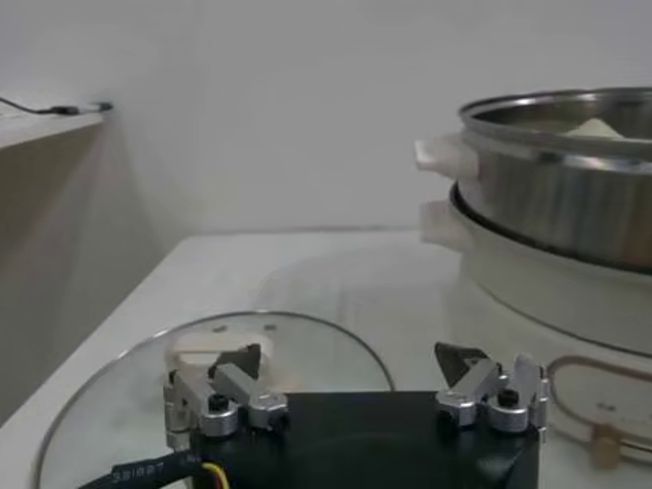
how about the point at column 502, row 213, is it farther than 8 inches from the camera
=> Yes.
Compute the depth of the point at column 379, row 327 in camera coordinates. Measure in inches.
=> 18.5
the depth at the lid at pixel column 138, row 397? Measure in inches.
=> 15.2
Say the depth of the point at column 158, row 364. Measure in inches.
=> 16.8
Say the depth of the steamer at pixel column 615, row 199. Measure in inches.
=> 9.4
